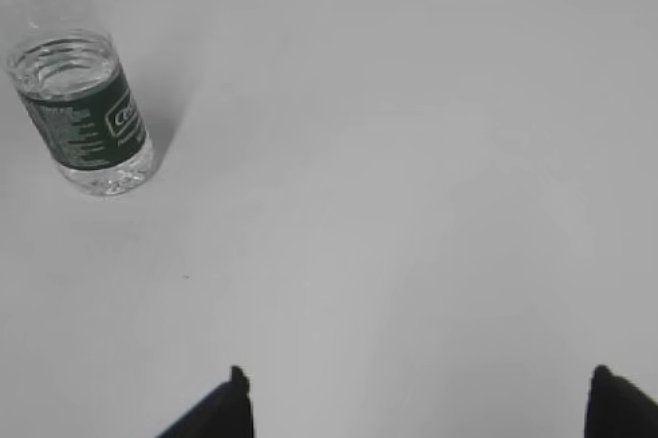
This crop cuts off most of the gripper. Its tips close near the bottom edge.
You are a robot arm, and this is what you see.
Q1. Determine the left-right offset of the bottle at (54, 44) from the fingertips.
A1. That's 18.8 centimetres left.

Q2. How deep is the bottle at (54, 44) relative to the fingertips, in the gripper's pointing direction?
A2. 27.7 centimetres or so.

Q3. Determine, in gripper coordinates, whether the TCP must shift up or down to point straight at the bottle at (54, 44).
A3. Go up.

